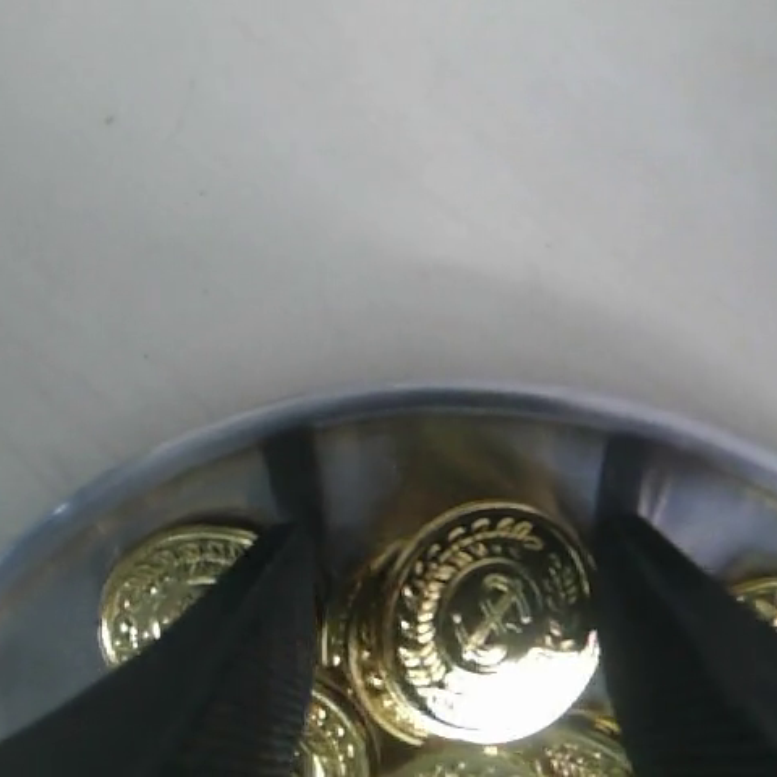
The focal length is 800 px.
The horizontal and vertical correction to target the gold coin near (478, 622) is 3 mm right and 2 mm down.
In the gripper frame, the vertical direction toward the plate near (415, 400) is up.
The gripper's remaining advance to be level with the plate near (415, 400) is 12 mm.
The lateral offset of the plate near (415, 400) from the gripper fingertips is 6 mm left.
